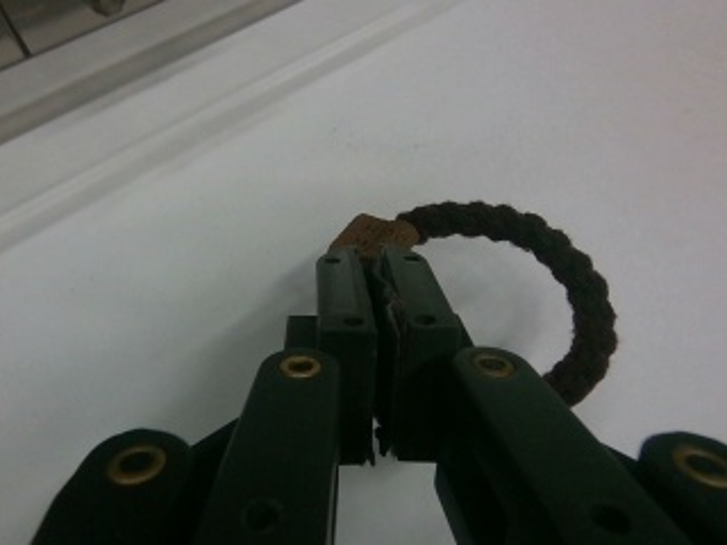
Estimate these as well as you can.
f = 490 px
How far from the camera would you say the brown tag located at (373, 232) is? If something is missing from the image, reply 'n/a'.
12.0 centimetres.
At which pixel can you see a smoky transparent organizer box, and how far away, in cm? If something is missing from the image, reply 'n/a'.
n/a
